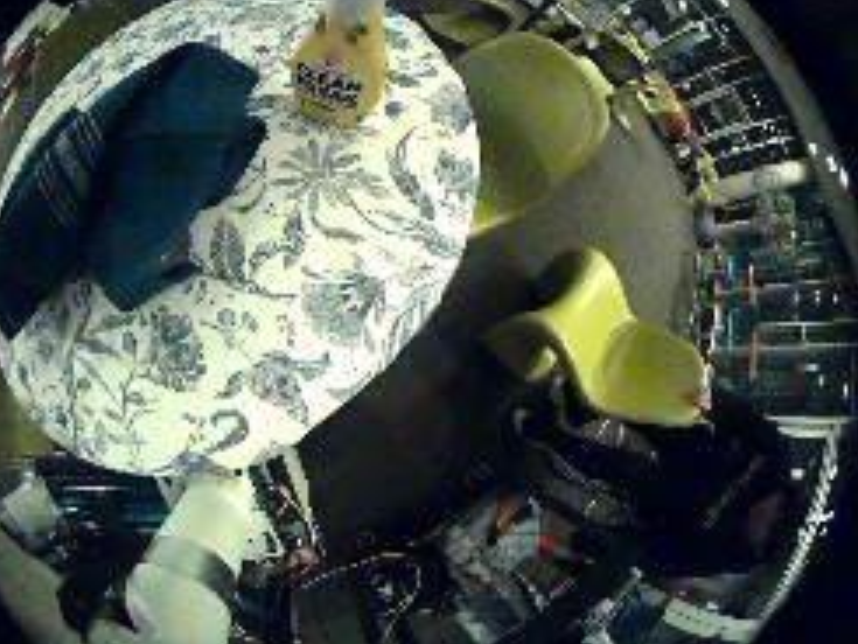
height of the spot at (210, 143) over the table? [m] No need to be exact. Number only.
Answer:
0.10
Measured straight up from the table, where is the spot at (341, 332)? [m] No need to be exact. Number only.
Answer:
0.00
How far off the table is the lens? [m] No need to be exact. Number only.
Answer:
0.28
